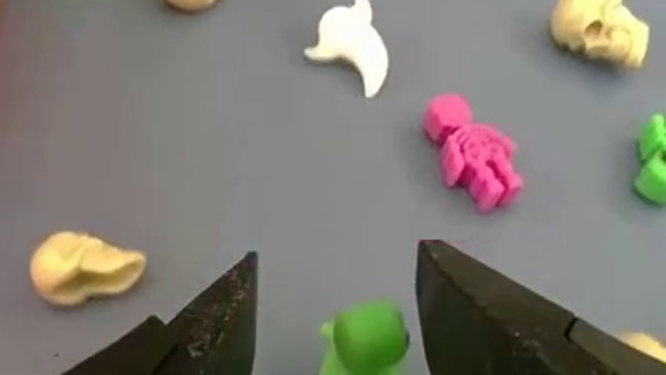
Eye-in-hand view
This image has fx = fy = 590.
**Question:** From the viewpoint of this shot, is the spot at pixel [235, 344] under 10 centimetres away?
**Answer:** Yes.

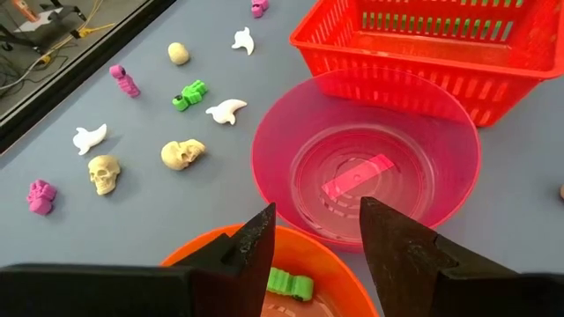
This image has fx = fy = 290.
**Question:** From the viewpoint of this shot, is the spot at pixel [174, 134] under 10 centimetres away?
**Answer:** No.

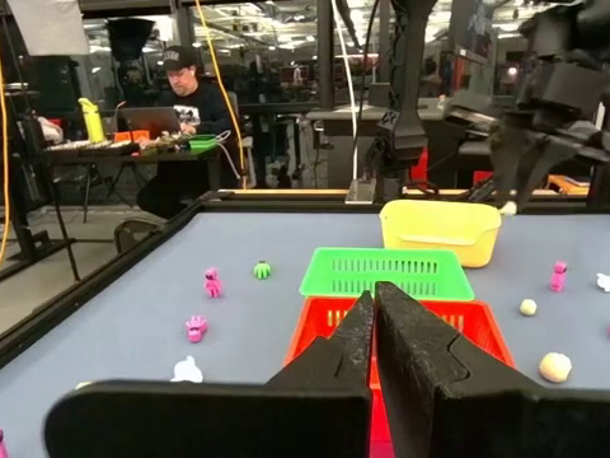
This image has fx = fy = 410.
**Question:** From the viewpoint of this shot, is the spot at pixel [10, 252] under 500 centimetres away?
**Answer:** Yes.

